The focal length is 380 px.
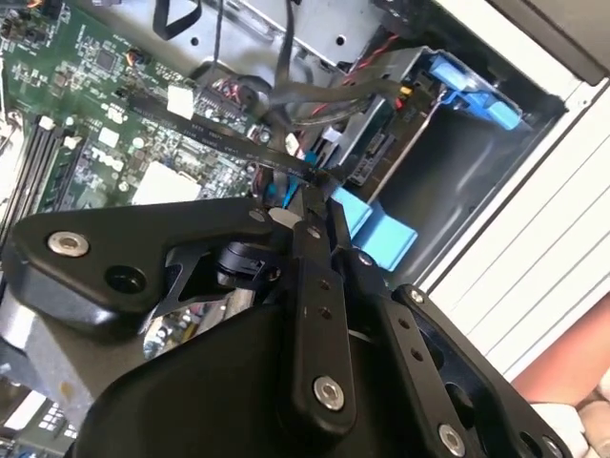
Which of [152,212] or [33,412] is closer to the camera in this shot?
[152,212]

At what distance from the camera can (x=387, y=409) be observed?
0.243 feet

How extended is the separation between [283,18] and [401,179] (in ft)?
0.455

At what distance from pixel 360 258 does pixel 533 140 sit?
0.114 meters

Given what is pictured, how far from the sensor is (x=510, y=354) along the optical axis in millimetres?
439

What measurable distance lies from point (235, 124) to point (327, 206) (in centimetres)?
18.2

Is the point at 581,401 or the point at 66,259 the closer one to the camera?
the point at 66,259

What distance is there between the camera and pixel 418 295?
11.8 cm

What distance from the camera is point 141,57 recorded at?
0.903 feet

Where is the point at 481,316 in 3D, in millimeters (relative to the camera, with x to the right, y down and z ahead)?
(196, 97, 414)

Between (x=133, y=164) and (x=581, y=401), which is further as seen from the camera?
(x=581, y=401)

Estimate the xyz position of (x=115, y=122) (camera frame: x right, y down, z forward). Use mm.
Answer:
(-150, -84, 298)

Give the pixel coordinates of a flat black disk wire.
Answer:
(224, 143)

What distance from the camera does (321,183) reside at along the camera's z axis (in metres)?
0.158

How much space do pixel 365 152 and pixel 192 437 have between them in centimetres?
15.4

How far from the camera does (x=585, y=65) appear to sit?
0.502 feet

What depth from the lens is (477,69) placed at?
16.8 centimetres

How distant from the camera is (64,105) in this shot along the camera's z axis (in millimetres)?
291
